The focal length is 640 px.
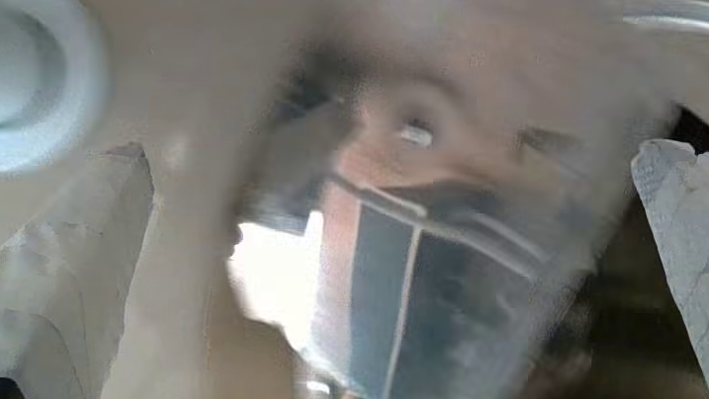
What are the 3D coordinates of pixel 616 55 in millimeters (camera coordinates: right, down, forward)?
(79, -44, 196)

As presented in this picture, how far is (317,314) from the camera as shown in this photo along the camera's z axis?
0.582ft

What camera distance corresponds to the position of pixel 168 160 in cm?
19.6

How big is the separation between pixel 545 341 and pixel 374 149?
3.61 inches

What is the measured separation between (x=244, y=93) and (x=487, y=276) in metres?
0.093

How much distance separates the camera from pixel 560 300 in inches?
8.24

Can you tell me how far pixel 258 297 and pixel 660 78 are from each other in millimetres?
156

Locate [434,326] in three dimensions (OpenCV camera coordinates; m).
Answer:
(0.023, 0.037, 0.187)

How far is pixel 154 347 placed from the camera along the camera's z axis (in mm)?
192

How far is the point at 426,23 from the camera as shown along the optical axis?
0.165 metres

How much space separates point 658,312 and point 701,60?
0.090 metres

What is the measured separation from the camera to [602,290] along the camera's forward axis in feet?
0.705

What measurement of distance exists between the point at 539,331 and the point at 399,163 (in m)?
0.079

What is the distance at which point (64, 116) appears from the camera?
189 mm

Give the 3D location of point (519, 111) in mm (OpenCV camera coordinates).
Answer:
(46, -25, 183)

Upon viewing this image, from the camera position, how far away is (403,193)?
0.172 meters

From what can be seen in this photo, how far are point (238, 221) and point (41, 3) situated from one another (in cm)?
8.8

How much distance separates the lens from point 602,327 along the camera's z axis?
21.4cm
